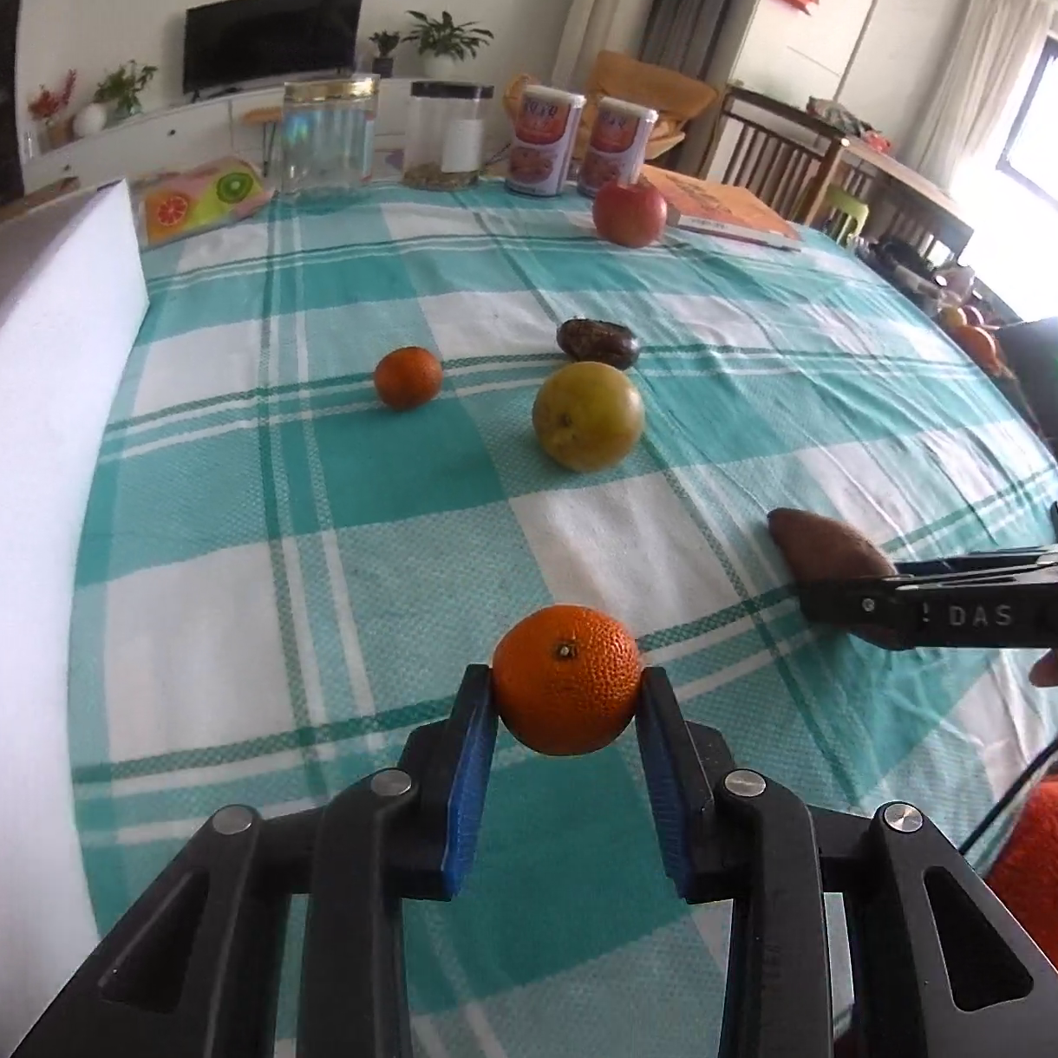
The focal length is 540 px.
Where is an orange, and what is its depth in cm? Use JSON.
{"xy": [567, 692], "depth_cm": 10.6}
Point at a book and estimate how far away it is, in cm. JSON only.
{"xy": [730, 209], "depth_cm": 53.1}
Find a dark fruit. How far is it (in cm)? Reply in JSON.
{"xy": [597, 343], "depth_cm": 26.9}
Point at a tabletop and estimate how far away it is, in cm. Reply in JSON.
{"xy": [743, 387], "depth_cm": 32.5}
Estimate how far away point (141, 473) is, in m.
0.189
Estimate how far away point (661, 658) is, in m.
0.195
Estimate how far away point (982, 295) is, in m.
0.850
